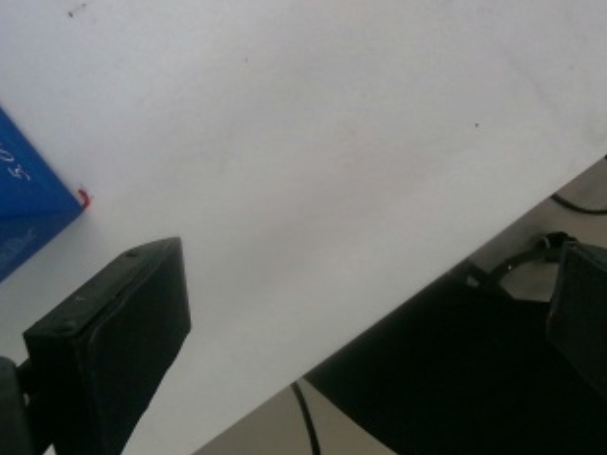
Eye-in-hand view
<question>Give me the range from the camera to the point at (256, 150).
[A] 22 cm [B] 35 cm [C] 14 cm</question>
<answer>[A]</answer>
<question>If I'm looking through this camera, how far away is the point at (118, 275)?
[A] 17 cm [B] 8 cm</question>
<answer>[B]</answer>
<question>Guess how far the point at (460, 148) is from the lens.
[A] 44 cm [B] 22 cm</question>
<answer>[B]</answer>
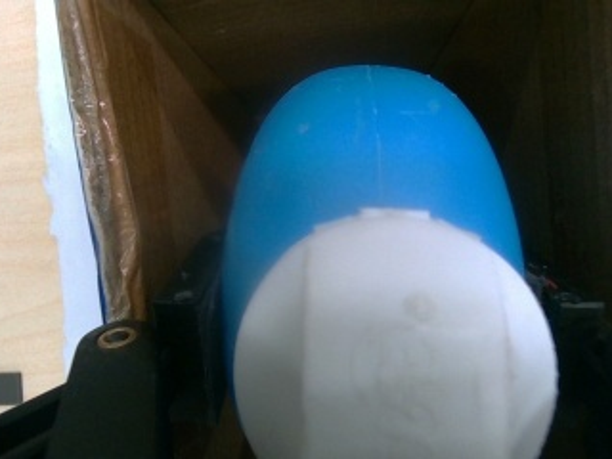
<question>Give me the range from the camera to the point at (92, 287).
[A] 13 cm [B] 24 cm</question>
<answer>[B]</answer>
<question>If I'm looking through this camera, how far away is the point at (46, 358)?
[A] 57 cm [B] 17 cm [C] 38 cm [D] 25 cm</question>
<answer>[D]</answer>
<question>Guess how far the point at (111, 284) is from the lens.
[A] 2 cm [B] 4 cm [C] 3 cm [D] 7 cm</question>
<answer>[D]</answer>
